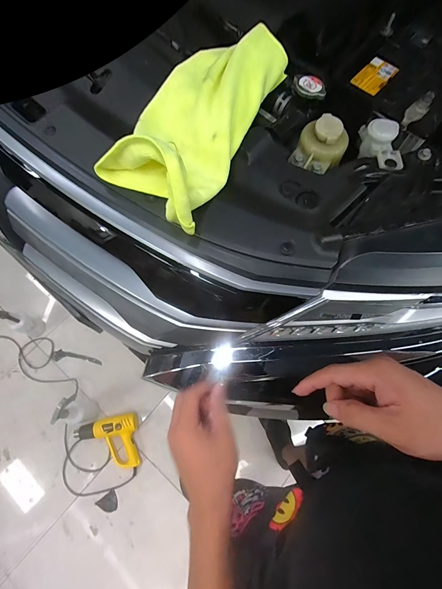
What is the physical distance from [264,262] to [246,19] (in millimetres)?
488

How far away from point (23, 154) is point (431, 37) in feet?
2.413

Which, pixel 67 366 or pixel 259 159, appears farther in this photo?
pixel 67 366

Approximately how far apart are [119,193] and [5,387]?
50.92 inches

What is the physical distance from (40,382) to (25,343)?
0.194 m

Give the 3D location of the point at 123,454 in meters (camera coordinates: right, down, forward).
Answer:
(-0.389, 0.641, 1.188)

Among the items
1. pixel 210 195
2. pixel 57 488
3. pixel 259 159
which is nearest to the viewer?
pixel 210 195

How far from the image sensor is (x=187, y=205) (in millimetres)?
355

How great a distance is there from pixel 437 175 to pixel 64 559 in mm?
1658

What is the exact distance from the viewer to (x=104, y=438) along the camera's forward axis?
3.901ft

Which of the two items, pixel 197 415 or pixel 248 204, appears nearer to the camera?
pixel 197 415

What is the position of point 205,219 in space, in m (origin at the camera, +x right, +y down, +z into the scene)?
(-0.021, -0.103, 0.409)

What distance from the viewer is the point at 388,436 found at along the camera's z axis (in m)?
0.246

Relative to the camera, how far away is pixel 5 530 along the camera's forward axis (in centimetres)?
112.6

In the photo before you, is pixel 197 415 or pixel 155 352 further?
pixel 155 352

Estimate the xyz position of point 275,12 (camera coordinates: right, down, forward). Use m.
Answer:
(0.100, -0.516, 0.542)

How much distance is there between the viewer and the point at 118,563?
1.120m

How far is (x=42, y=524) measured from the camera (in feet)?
3.824

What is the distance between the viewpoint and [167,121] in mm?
450

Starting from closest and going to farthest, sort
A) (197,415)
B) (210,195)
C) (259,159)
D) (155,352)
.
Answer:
(197,415), (210,195), (259,159), (155,352)

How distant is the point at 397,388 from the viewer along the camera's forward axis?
0.249 m

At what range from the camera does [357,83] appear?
51.2cm

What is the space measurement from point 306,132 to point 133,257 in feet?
1.048
